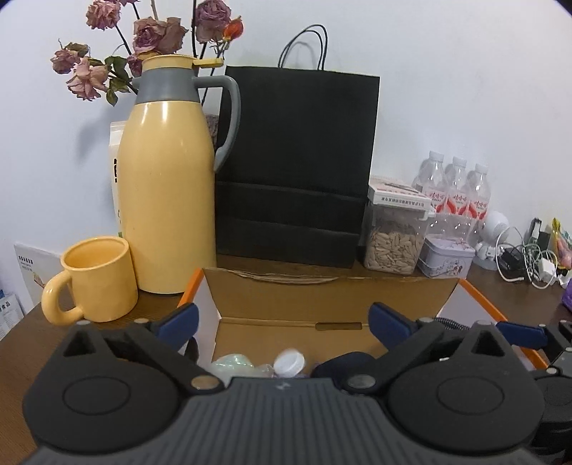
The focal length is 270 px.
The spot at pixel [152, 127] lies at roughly 26.9 centimeters from the camera.
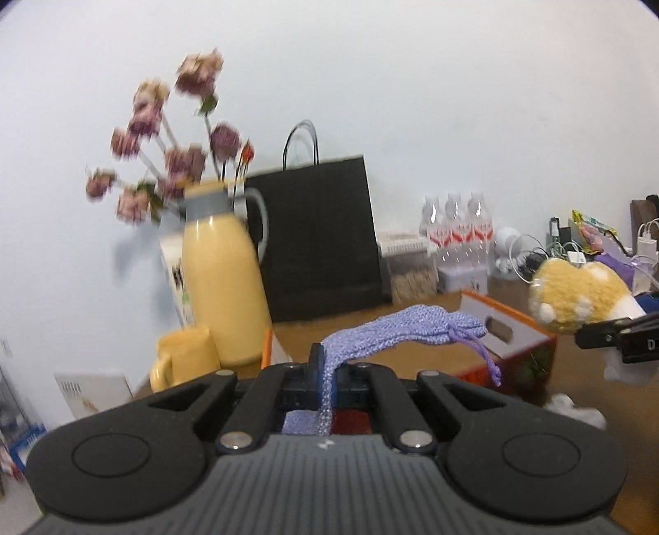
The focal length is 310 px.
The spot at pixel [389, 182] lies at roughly 70.9 centimeters from the camera.
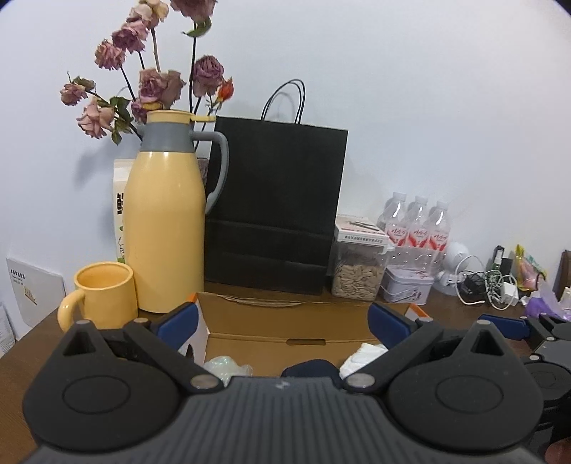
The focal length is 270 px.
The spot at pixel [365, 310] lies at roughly 37.2 centimeters from the camera.
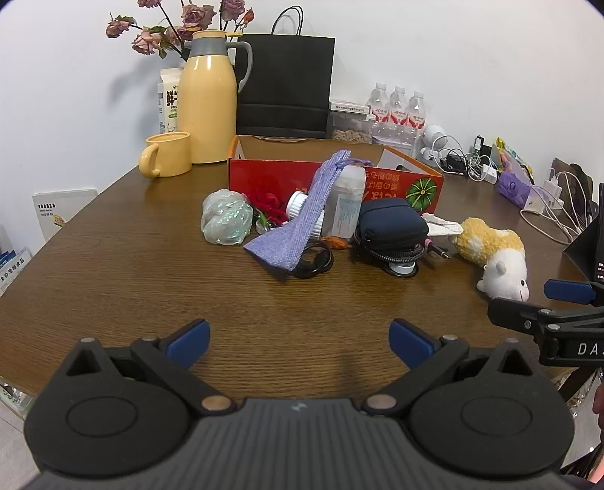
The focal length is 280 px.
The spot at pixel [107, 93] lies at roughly 66.9 centimeters from the camera.
